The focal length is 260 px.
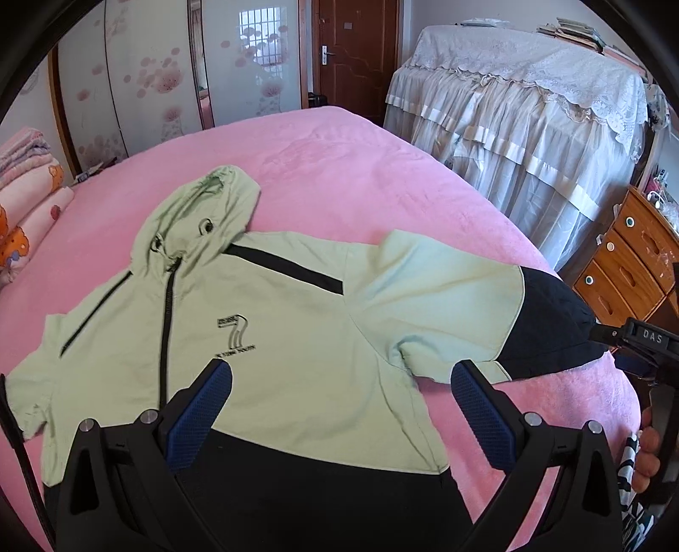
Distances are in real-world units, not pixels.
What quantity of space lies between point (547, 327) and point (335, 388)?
12.20 inches

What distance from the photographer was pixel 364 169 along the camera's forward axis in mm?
582

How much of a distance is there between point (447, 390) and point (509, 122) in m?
1.061

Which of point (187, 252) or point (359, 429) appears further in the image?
point (187, 252)

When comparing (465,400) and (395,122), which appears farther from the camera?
(395,122)

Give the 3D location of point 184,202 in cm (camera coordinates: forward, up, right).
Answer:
(48.3, 18.6, -33.7)

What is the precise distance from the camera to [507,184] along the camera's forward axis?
845 mm

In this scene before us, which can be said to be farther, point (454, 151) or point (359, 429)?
point (454, 151)

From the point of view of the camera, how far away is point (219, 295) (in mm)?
341

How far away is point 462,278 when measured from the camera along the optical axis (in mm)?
344

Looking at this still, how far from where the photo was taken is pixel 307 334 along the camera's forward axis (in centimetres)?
29.8

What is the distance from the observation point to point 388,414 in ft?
0.771

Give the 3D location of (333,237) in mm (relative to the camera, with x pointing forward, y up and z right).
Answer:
(414, 80, -6)

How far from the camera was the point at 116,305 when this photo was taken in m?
0.311

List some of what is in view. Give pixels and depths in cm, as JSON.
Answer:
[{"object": "pink bedspread", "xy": [361, 170], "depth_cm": 57.9}, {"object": "green-and-black hoodie", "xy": [297, 305], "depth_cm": 32.5}]

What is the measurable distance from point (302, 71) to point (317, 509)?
87.41 inches

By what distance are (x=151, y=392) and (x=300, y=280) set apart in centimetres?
25.1

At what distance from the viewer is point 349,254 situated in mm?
383
